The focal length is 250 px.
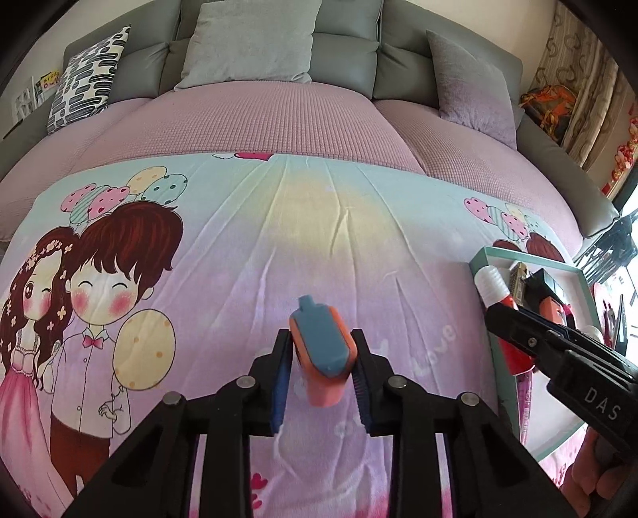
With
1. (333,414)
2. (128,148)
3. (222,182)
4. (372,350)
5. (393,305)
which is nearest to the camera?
(333,414)

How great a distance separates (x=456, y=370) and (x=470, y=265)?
12.2cm

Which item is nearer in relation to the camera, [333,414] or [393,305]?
[333,414]

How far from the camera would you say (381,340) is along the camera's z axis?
0.18m

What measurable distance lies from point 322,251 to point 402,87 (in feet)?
2.66

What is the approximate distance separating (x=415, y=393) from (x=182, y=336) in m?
0.16

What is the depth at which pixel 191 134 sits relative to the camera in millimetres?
322

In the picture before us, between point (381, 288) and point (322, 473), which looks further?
point (381, 288)

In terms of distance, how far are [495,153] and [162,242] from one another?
787 mm

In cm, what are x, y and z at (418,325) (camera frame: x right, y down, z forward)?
(8.3, 4.2, 18.8)

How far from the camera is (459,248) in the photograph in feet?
0.80

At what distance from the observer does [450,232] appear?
0.839 feet

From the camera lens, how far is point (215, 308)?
0.561 feet

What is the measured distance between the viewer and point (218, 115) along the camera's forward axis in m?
0.36

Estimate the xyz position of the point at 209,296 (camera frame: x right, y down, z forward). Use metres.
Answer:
(-0.083, 0.017, 0.175)

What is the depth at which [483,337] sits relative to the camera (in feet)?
0.62

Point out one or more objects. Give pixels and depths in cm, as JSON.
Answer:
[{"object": "teal-rimmed box", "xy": [495, 351], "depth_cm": 17.6}]

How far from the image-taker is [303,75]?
0.53m
